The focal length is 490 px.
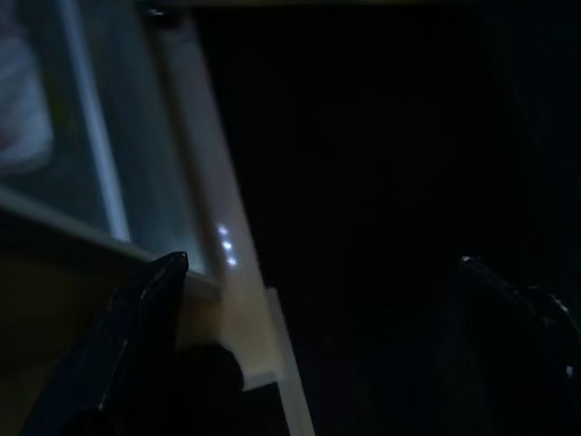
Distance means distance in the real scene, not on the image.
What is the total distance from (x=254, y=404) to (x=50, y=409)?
58.8cm

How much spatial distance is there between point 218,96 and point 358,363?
0.42m

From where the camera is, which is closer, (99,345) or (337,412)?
(99,345)

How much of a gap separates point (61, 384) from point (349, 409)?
0.59 m

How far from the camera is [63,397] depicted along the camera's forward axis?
2.61 inches

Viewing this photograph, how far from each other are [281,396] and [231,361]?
0.252 ft

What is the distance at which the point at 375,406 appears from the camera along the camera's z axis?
0.60 m

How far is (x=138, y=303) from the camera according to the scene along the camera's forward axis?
0.08 m

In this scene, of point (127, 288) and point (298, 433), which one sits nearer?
point (127, 288)

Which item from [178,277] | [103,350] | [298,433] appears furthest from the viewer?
[298,433]

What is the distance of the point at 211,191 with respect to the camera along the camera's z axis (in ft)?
2.21

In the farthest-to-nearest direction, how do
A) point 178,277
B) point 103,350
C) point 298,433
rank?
1. point 298,433
2. point 178,277
3. point 103,350

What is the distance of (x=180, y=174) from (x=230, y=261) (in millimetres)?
135

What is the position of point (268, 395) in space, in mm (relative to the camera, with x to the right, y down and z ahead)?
(-28, 225, 615)

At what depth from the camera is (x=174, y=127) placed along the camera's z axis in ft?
2.21

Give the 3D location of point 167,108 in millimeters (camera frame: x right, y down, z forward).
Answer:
(-172, -154, 675)

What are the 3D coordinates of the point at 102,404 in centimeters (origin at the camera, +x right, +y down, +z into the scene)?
(-2.6, 2.5, 6.6)

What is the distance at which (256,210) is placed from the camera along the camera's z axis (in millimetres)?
666

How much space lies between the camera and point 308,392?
0.61 metres

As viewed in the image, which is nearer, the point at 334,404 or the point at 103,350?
the point at 103,350

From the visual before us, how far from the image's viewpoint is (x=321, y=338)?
2.055 feet

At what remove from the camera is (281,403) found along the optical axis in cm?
61.2
